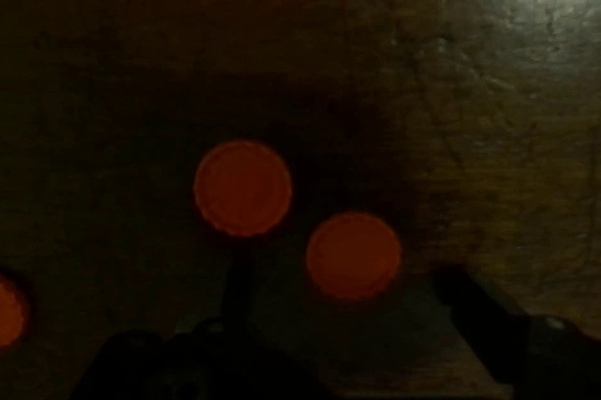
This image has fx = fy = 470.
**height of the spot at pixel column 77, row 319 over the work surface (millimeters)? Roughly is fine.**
0 millimeters

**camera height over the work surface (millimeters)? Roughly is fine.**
145 millimeters

